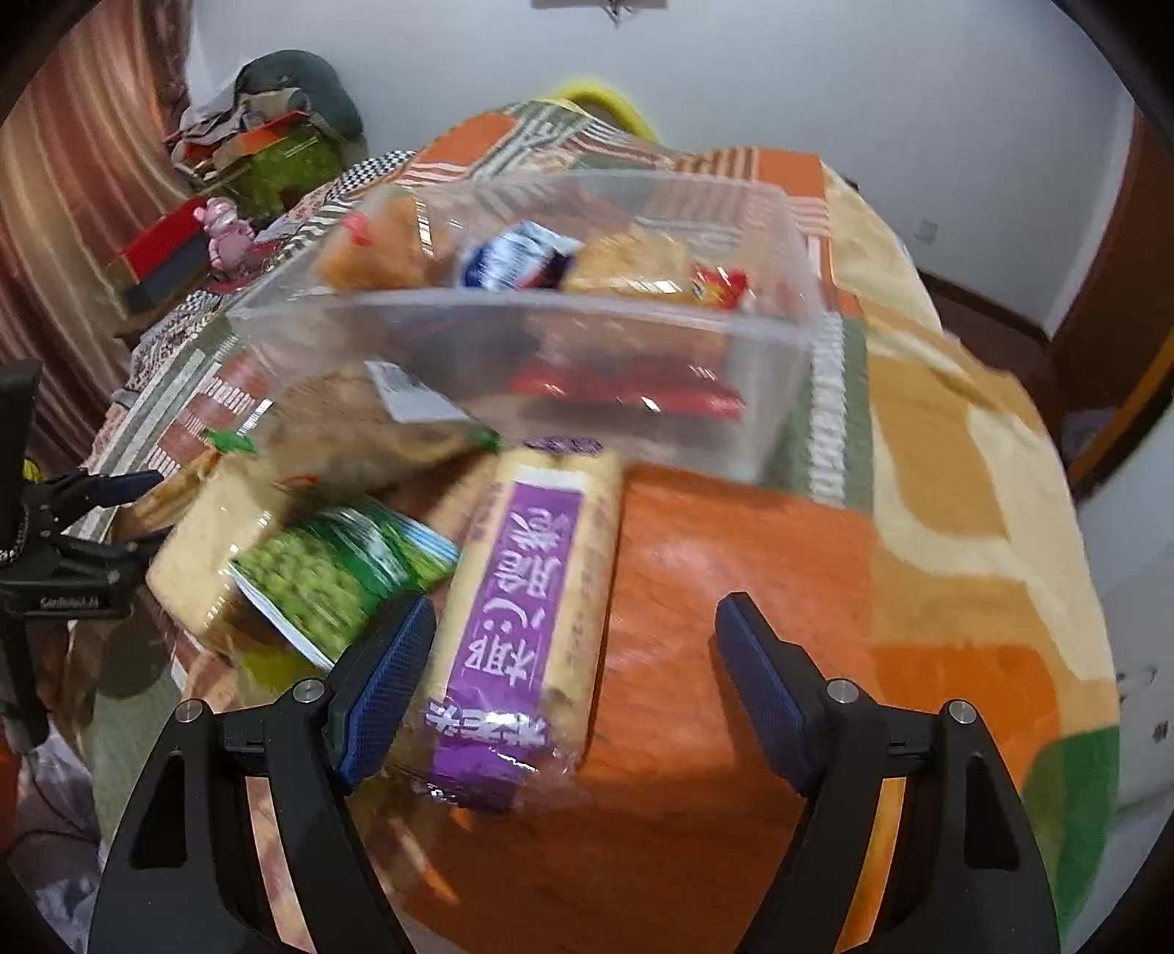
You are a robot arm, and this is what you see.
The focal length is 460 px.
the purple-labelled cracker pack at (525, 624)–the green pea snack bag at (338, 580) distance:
5.7cm
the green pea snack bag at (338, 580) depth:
11.7cm
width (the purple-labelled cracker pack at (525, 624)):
4.3cm
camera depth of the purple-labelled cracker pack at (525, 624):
10.9cm
